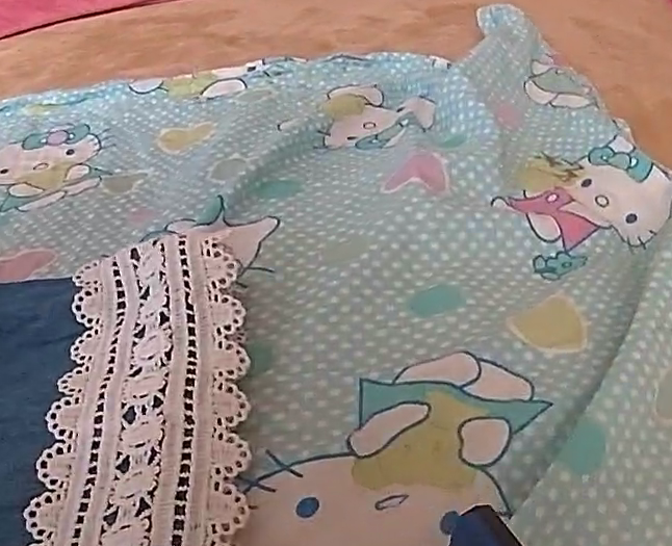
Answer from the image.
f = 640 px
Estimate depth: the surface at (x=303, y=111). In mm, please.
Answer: Around 413 mm
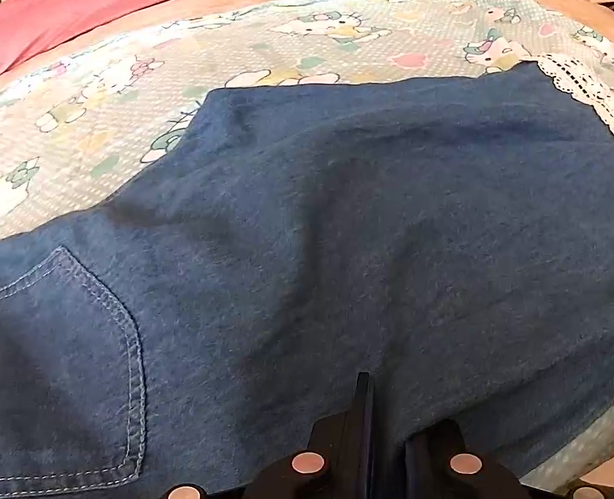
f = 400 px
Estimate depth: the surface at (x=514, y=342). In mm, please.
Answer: Around 117 mm
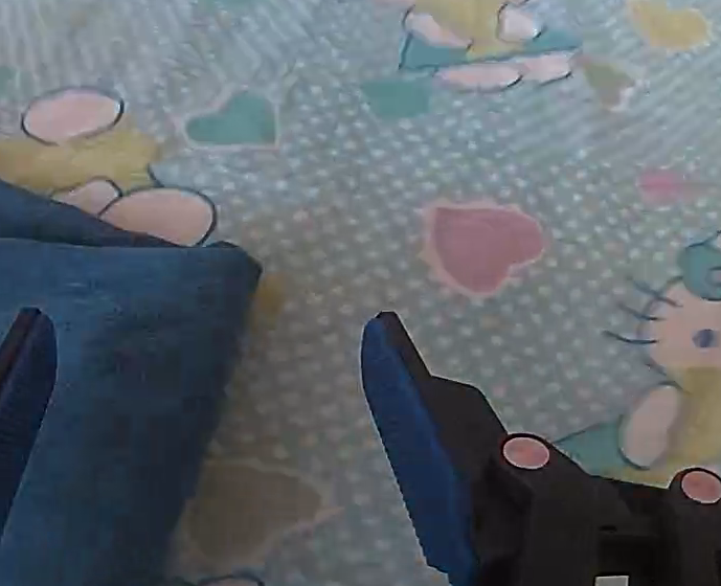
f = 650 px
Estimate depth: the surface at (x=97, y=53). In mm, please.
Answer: Around 207 mm
